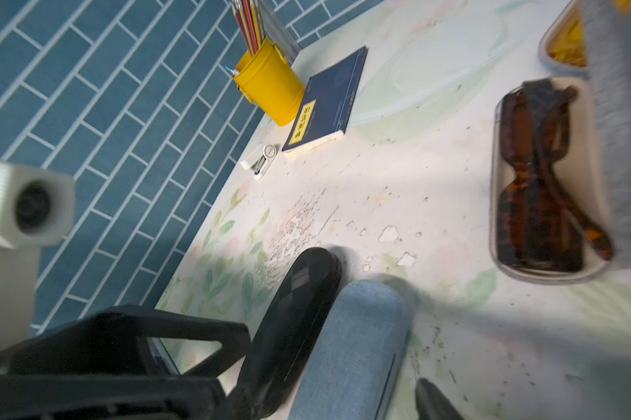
measured fingertip distance to the glossy black hard case @ [297, 316] (millimetres): 157
